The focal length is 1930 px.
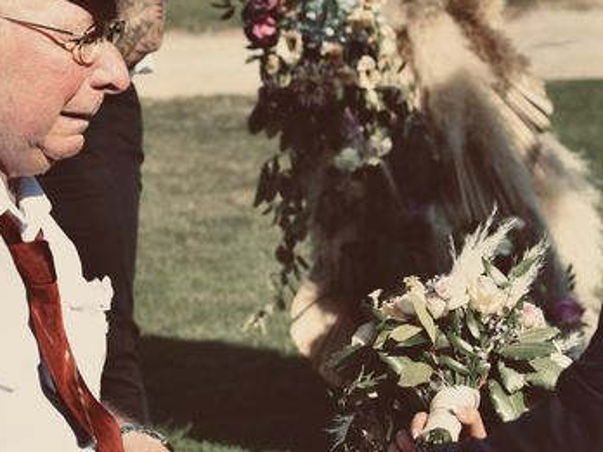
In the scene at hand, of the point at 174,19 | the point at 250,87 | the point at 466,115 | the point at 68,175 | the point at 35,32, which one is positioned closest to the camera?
the point at 35,32

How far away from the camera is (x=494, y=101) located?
589 centimetres

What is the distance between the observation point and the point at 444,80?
5802 millimetres

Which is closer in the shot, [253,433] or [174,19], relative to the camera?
[253,433]

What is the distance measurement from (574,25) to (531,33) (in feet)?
2.49

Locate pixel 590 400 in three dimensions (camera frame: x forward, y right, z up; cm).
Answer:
(206, 31, -19)

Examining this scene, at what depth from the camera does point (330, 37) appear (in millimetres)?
5572

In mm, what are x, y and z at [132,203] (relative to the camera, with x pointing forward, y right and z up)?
(4982, -434, 58)

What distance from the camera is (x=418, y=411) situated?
2.98 metres

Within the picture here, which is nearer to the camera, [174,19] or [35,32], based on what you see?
[35,32]

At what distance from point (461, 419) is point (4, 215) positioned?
29.1 inches

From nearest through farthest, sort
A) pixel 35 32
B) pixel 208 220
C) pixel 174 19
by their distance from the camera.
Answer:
pixel 35 32, pixel 208 220, pixel 174 19

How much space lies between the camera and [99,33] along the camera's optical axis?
2.85m

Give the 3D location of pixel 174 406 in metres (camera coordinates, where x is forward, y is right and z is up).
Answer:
(6.35, -0.42, -0.59)

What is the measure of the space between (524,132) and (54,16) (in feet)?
11.1

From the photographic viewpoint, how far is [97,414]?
2.79 metres

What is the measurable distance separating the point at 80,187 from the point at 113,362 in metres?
0.47

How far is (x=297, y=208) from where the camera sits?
5928 mm

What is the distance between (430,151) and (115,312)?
1.24m

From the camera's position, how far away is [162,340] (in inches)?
285

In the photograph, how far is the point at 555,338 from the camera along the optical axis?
3.38 meters

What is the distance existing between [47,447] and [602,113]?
11046 mm

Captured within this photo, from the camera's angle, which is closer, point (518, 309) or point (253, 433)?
point (518, 309)
